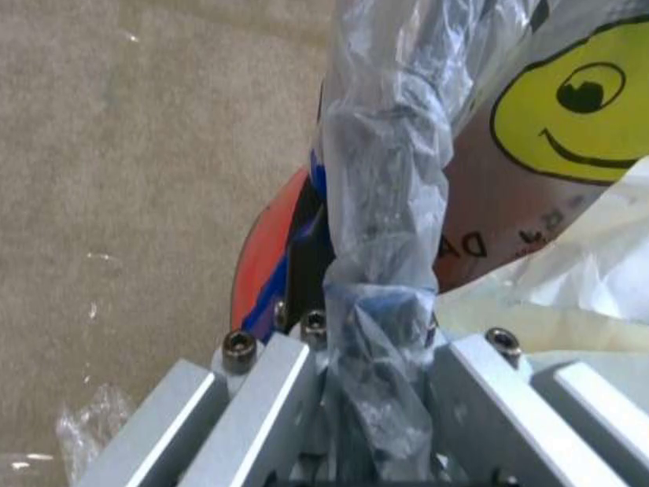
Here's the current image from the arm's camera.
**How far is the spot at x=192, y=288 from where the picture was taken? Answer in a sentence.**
It's roughly 0.487 m from the lens.

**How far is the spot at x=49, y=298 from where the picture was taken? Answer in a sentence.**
It's roughly 0.421 m from the lens.

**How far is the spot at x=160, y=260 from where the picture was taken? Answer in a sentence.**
It's roughly 0.485 m from the lens.

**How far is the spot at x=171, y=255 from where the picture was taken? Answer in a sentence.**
It's roughly 0.494 m from the lens.

